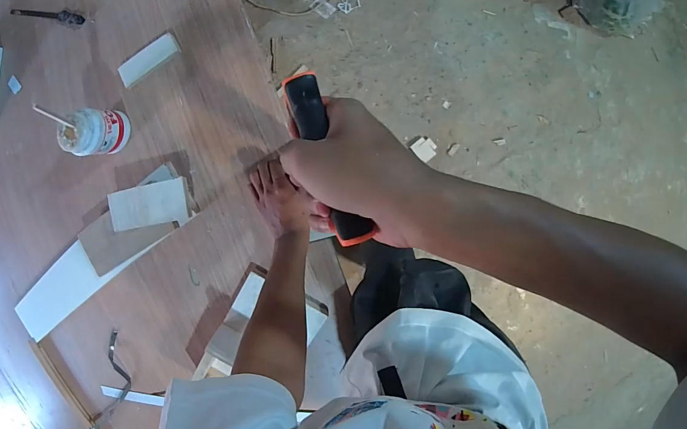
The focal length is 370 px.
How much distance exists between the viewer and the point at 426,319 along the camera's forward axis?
47.5 cm

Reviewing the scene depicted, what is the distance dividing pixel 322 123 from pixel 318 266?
425 mm

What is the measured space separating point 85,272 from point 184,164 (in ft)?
0.985

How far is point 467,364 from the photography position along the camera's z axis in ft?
1.556

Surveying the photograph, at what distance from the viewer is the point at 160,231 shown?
1.919 ft

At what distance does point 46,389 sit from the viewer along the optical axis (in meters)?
0.688

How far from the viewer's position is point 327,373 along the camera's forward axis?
0.649m

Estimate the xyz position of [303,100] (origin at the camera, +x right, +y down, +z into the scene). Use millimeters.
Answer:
(-25, -75, 233)

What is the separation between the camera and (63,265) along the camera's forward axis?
1.975 ft

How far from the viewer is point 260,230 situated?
617 millimetres

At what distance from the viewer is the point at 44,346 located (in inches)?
26.10

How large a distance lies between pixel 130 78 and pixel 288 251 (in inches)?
16.88

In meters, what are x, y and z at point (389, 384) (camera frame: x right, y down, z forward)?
(0.056, 0.199, 0.404)

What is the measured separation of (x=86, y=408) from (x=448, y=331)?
0.894m

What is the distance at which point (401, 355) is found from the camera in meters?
0.439

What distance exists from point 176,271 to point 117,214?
15.5 cm

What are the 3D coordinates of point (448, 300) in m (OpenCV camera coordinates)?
(0.156, 0.123, 0.524)
